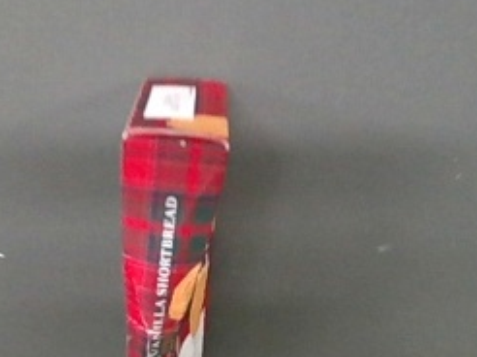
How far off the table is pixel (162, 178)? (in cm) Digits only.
10.6
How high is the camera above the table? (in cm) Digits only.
38.8
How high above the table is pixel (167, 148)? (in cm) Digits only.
10.3
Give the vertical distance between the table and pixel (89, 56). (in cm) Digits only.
0.0
